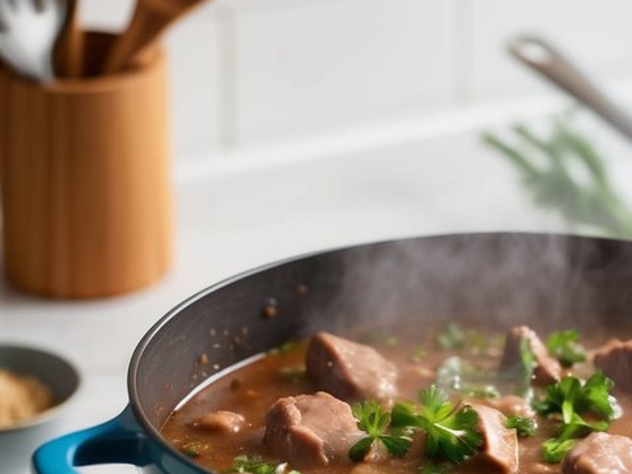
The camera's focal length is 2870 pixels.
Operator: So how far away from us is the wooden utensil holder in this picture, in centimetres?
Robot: 139 cm or so.
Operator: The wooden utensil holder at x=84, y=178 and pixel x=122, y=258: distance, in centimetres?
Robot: Looks like 5 cm.
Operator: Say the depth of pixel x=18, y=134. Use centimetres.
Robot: Estimated at 137 cm.
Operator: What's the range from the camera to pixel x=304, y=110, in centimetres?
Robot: Maybe 157 cm.
